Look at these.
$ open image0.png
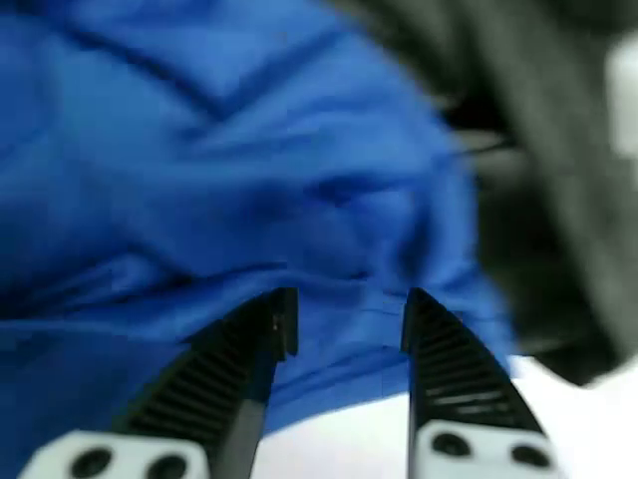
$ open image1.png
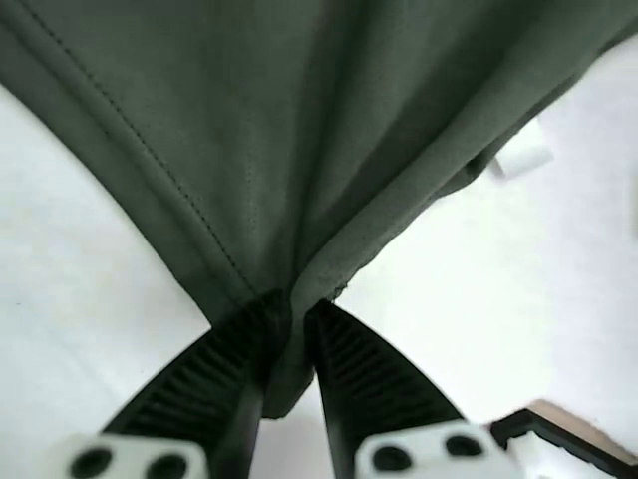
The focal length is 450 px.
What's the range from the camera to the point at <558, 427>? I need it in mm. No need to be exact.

around 170 millimeters

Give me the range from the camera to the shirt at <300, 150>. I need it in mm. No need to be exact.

around 128 millimeters

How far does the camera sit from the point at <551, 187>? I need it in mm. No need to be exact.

around 134 millimeters

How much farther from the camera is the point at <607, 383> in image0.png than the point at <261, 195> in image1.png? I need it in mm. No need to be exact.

36 millimeters

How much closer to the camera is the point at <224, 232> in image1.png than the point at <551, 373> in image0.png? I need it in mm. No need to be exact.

30 millimeters

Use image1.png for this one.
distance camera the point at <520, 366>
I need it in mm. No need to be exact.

around 159 millimeters

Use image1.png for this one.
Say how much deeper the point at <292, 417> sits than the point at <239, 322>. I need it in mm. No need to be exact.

around 56 millimeters

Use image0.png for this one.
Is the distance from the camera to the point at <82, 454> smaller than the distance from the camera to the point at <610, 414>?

yes

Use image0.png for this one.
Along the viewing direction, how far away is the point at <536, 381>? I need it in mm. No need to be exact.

around 167 millimeters

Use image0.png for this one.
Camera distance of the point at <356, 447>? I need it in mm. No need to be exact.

around 181 millimeters

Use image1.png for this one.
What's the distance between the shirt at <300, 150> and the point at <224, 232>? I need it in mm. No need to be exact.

around 33 millimeters

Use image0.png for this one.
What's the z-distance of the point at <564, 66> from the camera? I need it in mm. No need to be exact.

around 124 millimeters

